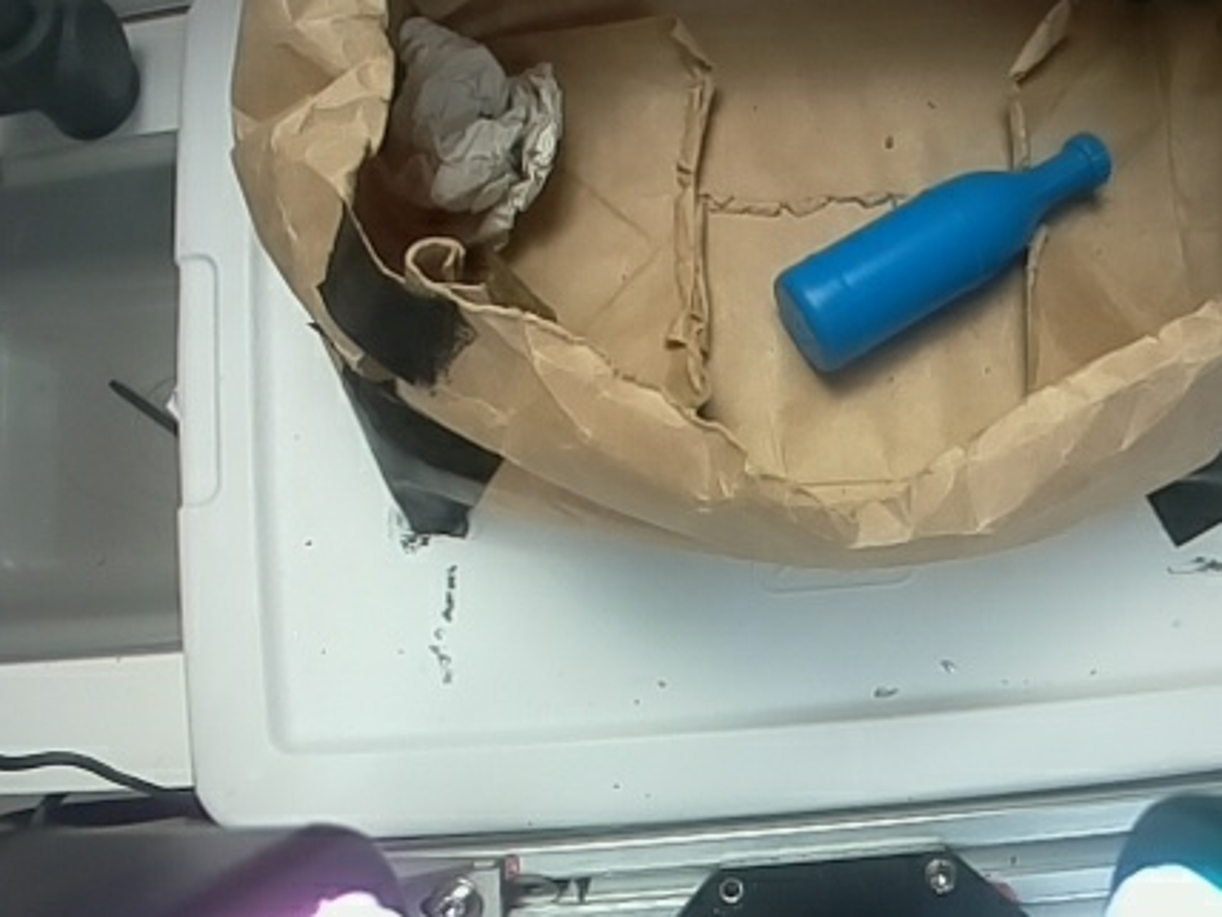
Give me the width of the blue bottle, please.
A: 2 cm
B: 7 cm
C: 15 cm
D: 3 cm
-> D
Measure how far the blue bottle at (937, 258) and the grey sink at (18, 412) are from each other.
A: 31 cm
B: 20 cm
-> A
Tell me how long the blue bottle is, end to end.
A: 4 cm
B: 11 cm
C: 7 cm
-> B
Compute the depth of the white board in camera coordinates.
A: 29 cm
B: 47 cm
-> A
